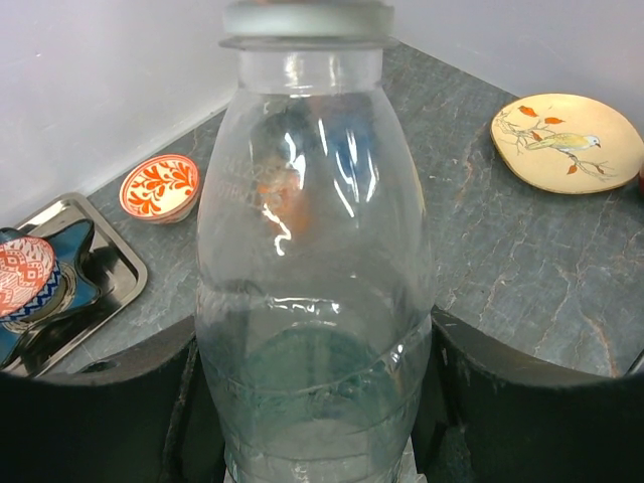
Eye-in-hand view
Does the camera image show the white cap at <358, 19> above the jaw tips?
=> Yes.
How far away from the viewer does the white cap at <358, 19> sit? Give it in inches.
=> 2.6 inches.
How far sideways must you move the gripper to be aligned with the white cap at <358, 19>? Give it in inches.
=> Right by 0.3 inches.
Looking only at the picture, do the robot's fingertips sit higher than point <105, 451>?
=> Yes.
